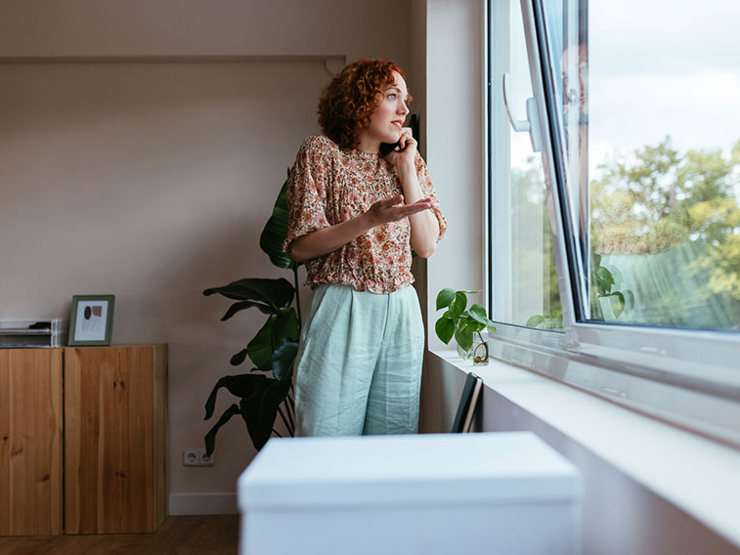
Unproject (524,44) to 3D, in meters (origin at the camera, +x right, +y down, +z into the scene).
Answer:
(0.52, -0.78, 2.30)

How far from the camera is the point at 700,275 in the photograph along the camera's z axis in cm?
107

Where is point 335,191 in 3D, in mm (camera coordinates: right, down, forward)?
(-99, -249, 1973)

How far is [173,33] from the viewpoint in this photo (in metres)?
3.52

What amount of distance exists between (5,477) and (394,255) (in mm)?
2451

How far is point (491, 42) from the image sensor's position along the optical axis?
2.75 meters

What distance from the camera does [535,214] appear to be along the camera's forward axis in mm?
2176

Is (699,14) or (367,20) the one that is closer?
(699,14)

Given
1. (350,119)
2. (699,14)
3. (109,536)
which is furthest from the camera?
(109,536)

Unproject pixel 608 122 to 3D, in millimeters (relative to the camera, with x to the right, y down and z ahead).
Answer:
(503, -327, 1456)

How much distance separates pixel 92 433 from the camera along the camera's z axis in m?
3.30

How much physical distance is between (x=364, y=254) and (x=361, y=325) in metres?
0.20

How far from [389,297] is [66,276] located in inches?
92.2

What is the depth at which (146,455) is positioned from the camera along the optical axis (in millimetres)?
3329

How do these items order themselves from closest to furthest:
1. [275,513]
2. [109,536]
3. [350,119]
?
[275,513], [350,119], [109,536]

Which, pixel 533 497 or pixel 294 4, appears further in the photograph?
pixel 294 4

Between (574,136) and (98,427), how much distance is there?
2.66 meters

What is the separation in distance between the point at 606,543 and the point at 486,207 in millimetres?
1932

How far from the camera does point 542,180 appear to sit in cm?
208

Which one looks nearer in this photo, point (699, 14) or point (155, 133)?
point (699, 14)

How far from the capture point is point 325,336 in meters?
1.91

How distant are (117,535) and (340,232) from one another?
2283 millimetres

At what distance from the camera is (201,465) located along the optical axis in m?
3.59
